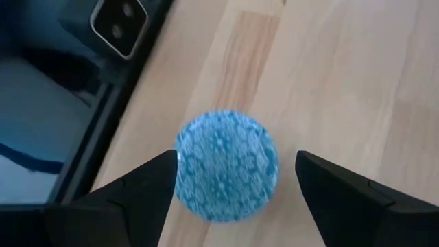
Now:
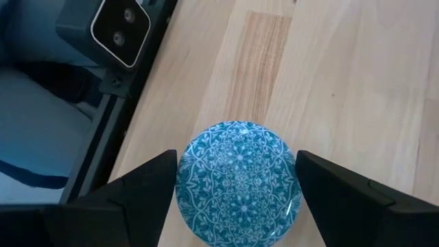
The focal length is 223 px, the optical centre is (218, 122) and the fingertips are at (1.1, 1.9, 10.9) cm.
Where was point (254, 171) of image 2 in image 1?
[232, 153]
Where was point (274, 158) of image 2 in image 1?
[251, 142]
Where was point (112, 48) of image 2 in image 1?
[111, 40]
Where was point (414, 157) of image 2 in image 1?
[380, 153]
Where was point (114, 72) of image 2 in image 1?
[112, 62]
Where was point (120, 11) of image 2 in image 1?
[119, 6]
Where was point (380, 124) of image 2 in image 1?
[353, 121]
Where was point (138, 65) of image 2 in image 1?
[135, 57]
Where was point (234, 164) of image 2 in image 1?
[215, 147]
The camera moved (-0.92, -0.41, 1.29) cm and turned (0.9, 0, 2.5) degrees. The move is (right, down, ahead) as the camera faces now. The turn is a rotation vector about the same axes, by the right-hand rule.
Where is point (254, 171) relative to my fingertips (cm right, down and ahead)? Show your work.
Same point in image 1: (232, 153)
Lens distortion: small
Without the rotation = (232, 153) rotated by (-0.9, 0, -2.5) degrees = (233, 156)
Disparity in x = 233 - 254 = -21 px
Pixels from centre = 233 - 218 = 15 px
Depth = (focal length * move right - pixels from centre * move ahead) / disparity = (223 * (-0.92) - 15 * 1.29) / (-21) = (-205.16 - 19.35) / (-21) = -224.51 / (-21) = 10.7 cm
Right of the camera = (x - centre x) * depth / focal length = (254 - 218) * 10.7 / 223 = 1.7 cm
Down from the camera = (y - centre y) * depth / focal length = (171 - 122) * 10.7 / 223 = 2.4 cm
Offset = (right, down, depth) - fingertips = (1.7, 2.4, 10.7) - (1.1, 1.9, 10.9) = (0.6, 0.5, -0.2) cm
Would closing now pinch that exact spot? yes
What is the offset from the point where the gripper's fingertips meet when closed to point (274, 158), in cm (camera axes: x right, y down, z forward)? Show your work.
Same point in image 1: (251, 142)
Lens distortion: small
Without the rotation = (251, 142) rotated by (-0.9, 0, -2.5) degrees = (252, 144)
Disparity in x = 252 - 274 = -22 px
Pixels from centre = 252 - 218 = 34 px
Depth = (focal length * move right - pixels from centre * move ahead) / disparity = (223 * (-0.92) - 34 * 1.29) / (-22) = (-205.16 - 43.86) / (-22) = -249.02 / (-22) = 11.3 cm
Right of the camera = (x - centre x) * depth / focal length = (274 - 218) * 11.3 / 223 = 2.8 cm
Down from the camera = (y - centre y) * depth / focal length = (158 - 122) * 11.3 / 223 = 1.8 cm
Offset = (right, down, depth) - fingertips = (2.8, 1.8, 11.3) - (1.1, 1.9, 10.9) = (1.7, -0.1, 0.4) cm
Would closing now pinch that exact spot? yes
